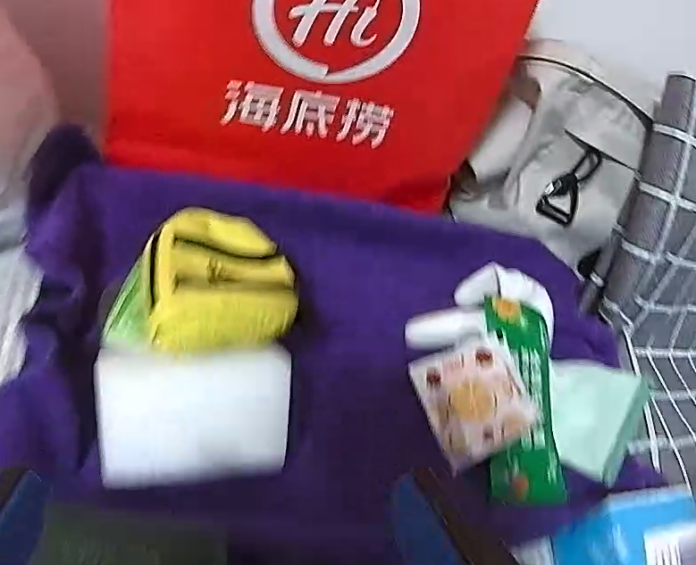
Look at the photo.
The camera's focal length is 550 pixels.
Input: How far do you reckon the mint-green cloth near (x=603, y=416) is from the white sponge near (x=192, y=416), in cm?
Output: 24.4
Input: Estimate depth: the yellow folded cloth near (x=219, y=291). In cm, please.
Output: 22.4
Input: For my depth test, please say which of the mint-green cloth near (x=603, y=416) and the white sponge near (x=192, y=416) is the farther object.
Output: mint-green cloth
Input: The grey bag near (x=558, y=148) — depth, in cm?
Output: 37.6
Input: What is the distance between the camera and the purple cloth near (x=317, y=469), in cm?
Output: 25.5
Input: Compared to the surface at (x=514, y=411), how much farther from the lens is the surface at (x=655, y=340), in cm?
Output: 12.3
